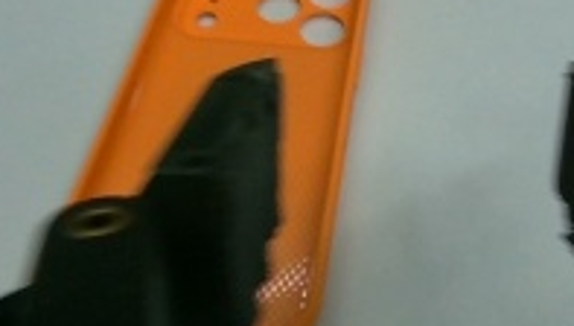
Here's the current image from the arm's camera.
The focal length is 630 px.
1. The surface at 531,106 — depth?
From where the picture was taken, the surface at 531,106 is about 0.207 meters away.
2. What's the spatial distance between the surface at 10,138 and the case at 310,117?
The distance from the surface at 10,138 to the case at 310,117 is 0.097 meters.
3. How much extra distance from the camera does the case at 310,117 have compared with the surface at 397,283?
Measured from the camera, the case at 310,117 sits behind the surface at 397,283 by 0.031 meters.
